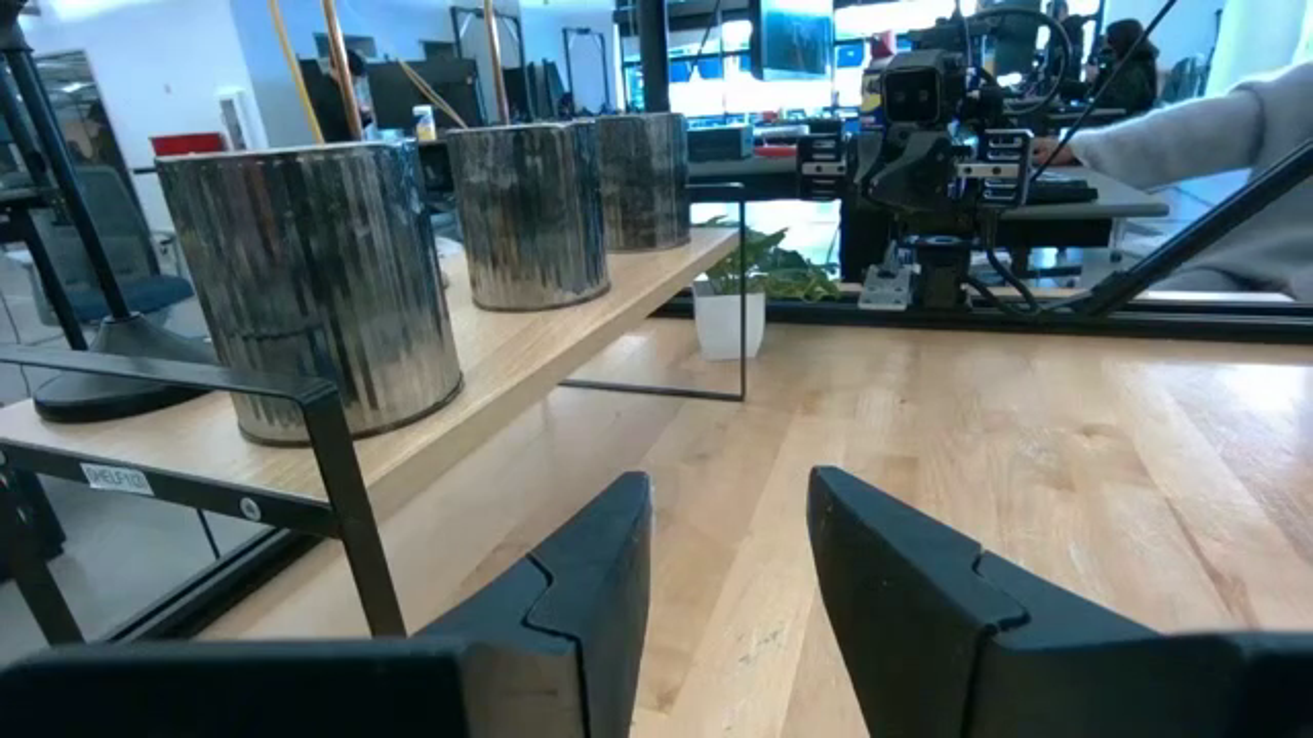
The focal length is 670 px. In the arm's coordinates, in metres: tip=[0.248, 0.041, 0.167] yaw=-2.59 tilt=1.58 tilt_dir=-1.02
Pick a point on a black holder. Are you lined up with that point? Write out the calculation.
Black holder: pixel (78, 398)
Spot straight below the gripper: below the image
Gap right in the image ≈ -0.223 m
Gap up in the image ≈ 0.123 m
Image right, in the arm's axes = (cos(yaw), sin(yaw)) = (cos(-2.59), sin(-2.59)) = (-0.852, -0.524)
Image up, in the arm's axes = (-sin(yaw), cos(yaw)) = (0.524, -0.852)
Move = gap right · image right + gap up · image up = -0.223 · (-0.852, -0.524) + 0.123 · (0.524, -0.852) = (0.254, 0.012) m
Target = tip + move = (0.248, 0.041) + (0.254, 0.012) = (0.502, 0.053) m
Distance to move = √(0.254² + 0.012²) = 0.254 m
Lined up (within 0.02 m)? 0.254 ≥ 0.02, so no
